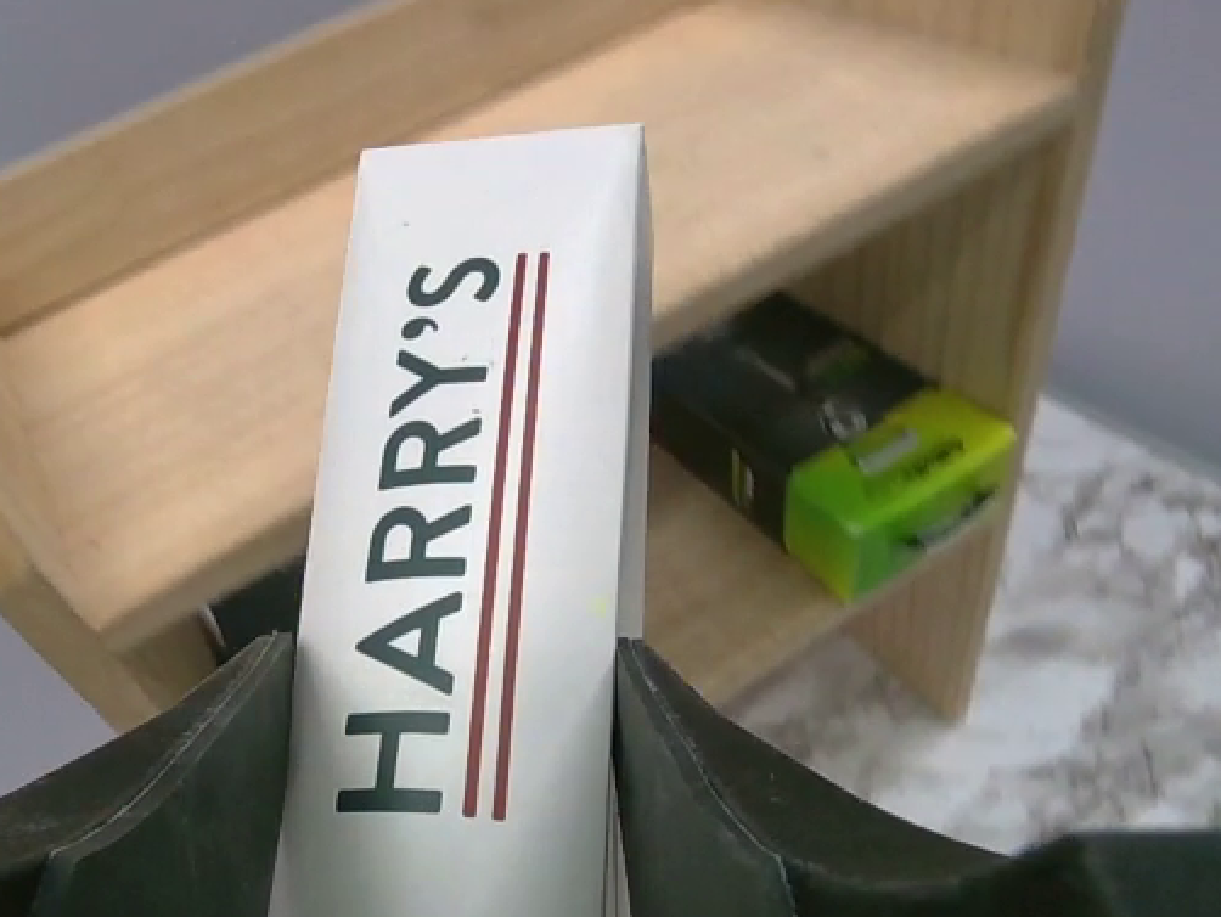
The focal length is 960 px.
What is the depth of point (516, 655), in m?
0.14
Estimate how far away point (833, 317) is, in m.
0.52
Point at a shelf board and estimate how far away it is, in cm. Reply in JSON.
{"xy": [799, 127], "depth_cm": 35.0}
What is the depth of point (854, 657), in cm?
68.2
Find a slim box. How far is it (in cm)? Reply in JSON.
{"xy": [859, 463], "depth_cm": 44.8}
